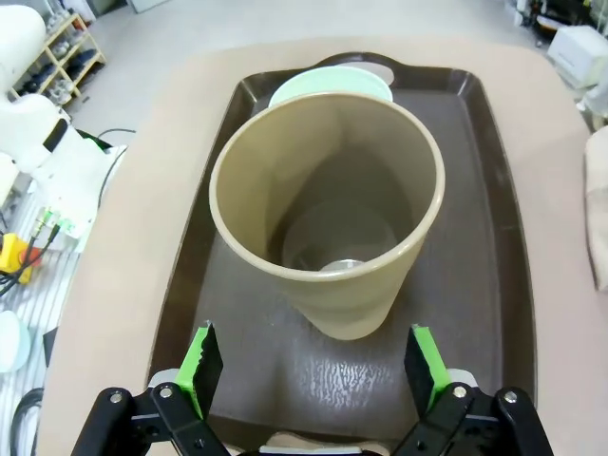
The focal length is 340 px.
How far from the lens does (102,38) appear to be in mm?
2861

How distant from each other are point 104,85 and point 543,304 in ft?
9.828

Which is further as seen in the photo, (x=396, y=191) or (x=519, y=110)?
(x=519, y=110)

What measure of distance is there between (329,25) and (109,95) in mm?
1670

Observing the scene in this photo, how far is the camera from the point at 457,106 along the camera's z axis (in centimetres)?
34.5

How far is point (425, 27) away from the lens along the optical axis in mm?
1863

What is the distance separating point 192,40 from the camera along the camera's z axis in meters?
2.260

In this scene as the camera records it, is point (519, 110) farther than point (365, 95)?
Yes

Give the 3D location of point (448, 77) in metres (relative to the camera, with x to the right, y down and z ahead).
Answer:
(0.164, -0.185, 0.351)

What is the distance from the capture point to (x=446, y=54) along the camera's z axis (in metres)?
0.400

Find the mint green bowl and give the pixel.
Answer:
(332, 84)

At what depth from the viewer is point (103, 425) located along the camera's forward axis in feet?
0.257

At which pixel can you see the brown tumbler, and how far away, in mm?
(328, 228), 221 mm

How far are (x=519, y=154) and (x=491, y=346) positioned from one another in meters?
0.204

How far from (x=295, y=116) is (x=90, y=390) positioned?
30.8 cm

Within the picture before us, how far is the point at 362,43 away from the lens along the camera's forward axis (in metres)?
0.437

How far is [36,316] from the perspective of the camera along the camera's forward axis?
0.479 meters

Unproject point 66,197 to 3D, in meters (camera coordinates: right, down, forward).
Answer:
(-0.400, -0.064, 0.470)

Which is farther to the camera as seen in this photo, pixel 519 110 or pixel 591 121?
pixel 591 121
